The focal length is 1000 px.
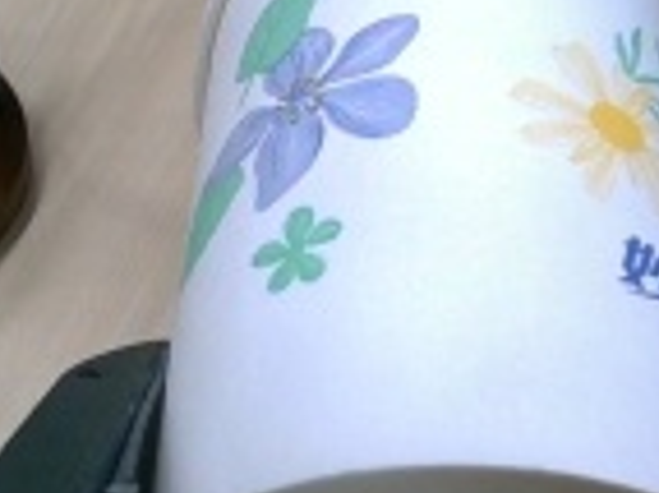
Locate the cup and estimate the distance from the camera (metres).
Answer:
(458, 329), 0.066 metres

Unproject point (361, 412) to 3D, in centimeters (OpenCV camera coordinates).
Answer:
(0.2, 1.1, 6.3)

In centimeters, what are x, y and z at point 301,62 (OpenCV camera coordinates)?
(-0.2, -1.5, 8.6)

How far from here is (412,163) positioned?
2.92 inches

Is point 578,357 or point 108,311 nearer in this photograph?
point 578,357

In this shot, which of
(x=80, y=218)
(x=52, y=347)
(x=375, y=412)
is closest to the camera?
(x=375, y=412)

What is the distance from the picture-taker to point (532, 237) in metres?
0.070

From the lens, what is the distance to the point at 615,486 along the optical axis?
61 mm

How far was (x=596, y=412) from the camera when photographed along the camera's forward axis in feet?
0.208

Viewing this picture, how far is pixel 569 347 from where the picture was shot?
2.58 inches

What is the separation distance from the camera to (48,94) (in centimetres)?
28.1

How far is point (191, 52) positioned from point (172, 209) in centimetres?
6.7

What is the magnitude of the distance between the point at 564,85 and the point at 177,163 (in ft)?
0.646

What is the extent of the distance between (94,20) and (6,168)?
0.080 meters

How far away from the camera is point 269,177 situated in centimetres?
8.0

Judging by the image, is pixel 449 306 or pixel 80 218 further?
pixel 80 218

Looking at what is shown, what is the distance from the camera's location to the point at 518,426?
0.062 m
